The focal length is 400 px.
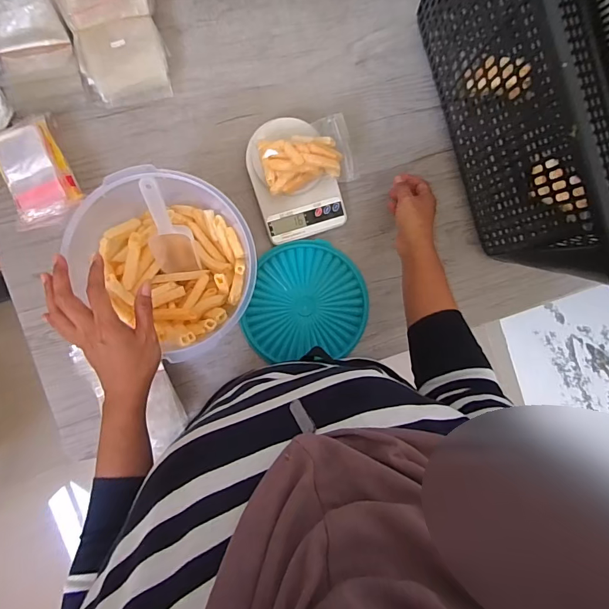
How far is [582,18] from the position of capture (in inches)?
27.37

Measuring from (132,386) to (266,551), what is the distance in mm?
263

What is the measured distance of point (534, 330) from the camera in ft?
4.06

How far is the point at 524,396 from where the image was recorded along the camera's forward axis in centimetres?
138.9

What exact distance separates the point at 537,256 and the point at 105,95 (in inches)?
27.88

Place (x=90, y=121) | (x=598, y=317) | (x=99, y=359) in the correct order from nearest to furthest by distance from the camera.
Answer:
(x=99, y=359) → (x=90, y=121) → (x=598, y=317)

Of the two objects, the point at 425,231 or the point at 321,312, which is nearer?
the point at 425,231

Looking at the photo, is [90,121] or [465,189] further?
[465,189]

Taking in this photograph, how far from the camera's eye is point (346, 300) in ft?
2.20

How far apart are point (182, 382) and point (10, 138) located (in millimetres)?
422

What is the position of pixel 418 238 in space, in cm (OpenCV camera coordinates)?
(15.4, -8.9, 54.3)

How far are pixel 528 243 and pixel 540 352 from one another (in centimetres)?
73.8

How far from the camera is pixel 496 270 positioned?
2.337 ft

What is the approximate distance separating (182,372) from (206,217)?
0.831ft

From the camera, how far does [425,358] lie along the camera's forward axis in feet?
1.76

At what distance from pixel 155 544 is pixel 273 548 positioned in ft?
0.26

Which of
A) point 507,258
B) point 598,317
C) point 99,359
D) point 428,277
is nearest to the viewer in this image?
point 99,359

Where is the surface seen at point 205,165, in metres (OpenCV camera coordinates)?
(-0.162, -0.226, 0.655)

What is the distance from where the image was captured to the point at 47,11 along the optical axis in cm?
55.8

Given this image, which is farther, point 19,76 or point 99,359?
point 19,76

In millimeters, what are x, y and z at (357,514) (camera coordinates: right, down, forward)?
(30, 119, 228)

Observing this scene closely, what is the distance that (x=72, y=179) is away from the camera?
59.4 centimetres

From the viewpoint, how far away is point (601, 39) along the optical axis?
69.3 centimetres
